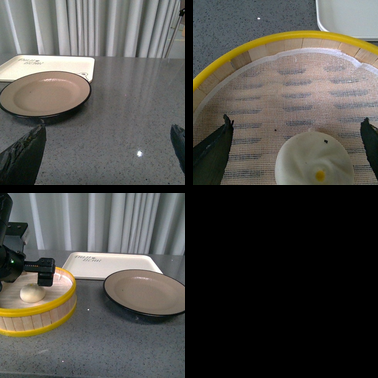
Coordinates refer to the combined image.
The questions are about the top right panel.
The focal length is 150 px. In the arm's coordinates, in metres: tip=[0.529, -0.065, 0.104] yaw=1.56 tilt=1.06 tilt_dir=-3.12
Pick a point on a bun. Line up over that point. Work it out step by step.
Bun: pixel (314, 162)
Going straight down, the gripper lands at: (293, 133)
Gap right in the image: about 0.012 m
Gap up in the image: about -0.021 m
Image right, in the arm's axes = (cos(yaw), sin(yaw)) = (cos(1.56), sin(1.56)) = (0.011, 1.000)
Image up, in the arm's axes = (-sin(yaw), cos(yaw)) = (-1.000, 0.011)
Move = gap right * image right + gap up * image up = 0.012 * (0.011, 1.000) + (-0.021) * (-1.000, 0.011) = (0.021, 0.012) m
Target = tip + move = (0.529, -0.065) + (0.021, 0.012) = (0.550, -0.053) m
Length of the move = sqrt(0.021^2 + 0.012^2) = 0.024 m
Lined up already (within 0.02 m)? 0.024 >= 0.02, so no
